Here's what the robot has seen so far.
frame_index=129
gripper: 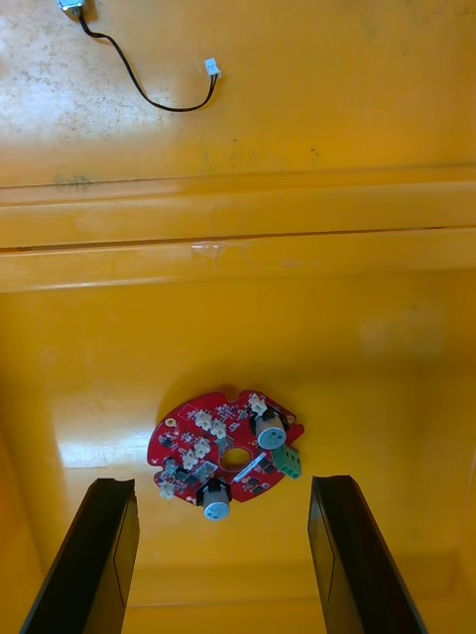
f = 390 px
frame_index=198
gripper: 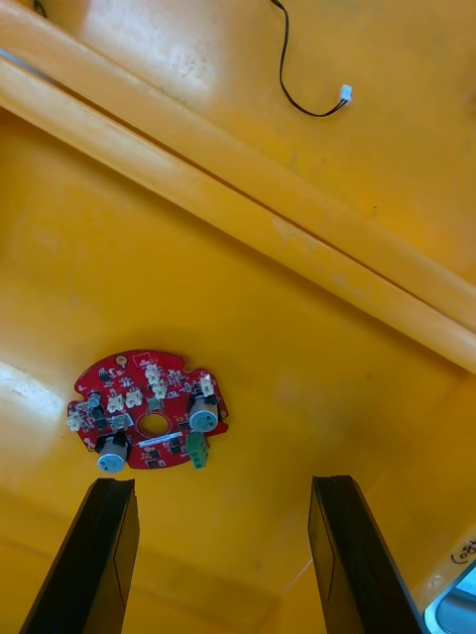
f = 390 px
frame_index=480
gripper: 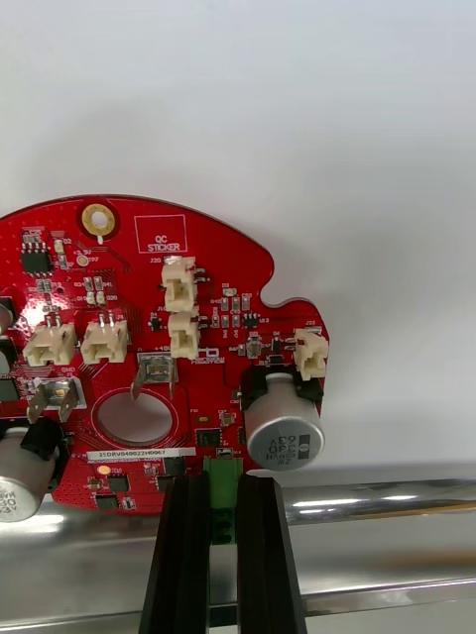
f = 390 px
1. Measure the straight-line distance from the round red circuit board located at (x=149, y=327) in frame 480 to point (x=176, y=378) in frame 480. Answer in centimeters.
1.7 centimetres
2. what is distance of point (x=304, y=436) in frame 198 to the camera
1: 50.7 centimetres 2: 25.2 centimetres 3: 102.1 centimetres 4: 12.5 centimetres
2
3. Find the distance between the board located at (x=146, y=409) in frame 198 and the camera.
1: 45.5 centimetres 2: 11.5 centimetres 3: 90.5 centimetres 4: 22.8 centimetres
4
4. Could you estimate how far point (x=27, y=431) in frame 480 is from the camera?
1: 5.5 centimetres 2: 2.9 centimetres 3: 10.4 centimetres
3
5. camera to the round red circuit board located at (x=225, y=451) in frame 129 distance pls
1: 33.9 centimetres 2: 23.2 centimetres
2
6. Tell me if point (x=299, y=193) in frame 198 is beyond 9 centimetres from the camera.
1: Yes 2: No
1
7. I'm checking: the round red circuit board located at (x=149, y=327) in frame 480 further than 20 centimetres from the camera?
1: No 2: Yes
1
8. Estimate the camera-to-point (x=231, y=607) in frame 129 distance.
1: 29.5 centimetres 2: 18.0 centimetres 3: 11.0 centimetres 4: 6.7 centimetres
1
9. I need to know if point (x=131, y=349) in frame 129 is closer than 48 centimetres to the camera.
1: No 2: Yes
2
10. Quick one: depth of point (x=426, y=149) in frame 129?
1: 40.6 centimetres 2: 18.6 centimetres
2
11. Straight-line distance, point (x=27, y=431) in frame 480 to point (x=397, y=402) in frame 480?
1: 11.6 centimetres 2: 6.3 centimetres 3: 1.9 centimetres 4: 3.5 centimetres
1
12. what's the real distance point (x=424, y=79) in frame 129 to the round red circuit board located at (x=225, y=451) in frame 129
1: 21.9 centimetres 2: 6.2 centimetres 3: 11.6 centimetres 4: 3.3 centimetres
1
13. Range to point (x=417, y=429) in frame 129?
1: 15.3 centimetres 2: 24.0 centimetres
2
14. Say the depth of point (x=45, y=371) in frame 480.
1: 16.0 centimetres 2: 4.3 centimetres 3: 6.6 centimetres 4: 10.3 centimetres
4
